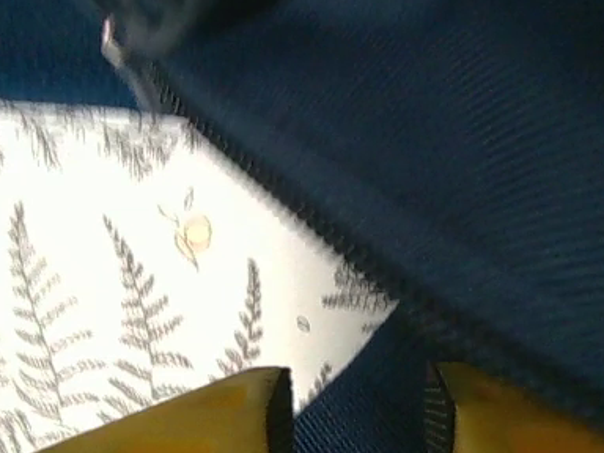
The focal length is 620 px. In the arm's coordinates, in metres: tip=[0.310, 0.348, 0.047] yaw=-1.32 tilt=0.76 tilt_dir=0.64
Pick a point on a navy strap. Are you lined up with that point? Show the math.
Navy strap: pixel (357, 450)
Spot straight below the gripper: (400, 380)
Gap right in the picture ≈ -0.008 m
Gap up in the picture ≈ -0.012 m
Picture right, in the arm's axes = (cos(yaw), sin(yaw)) = (cos(-1.32), sin(-1.32)) = (0.248, -0.969)
Picture up, in the arm's axes = (-sin(yaw), cos(yaw)) = (0.969, 0.248)
Move = gap right × picture right + gap up × picture up = -0.008 × (0.248, -0.969) + (-0.012) × (0.969, 0.248) = (-0.014, 0.005) m
Goal = tip + move = (0.310, 0.348) + (-0.014, 0.005) = (0.296, 0.353) m
Length of the move = √((-0.014)² + 0.005²) = 0.015 m
Lined up (within 0.02 m)? 0.015 < 0.02, so yes
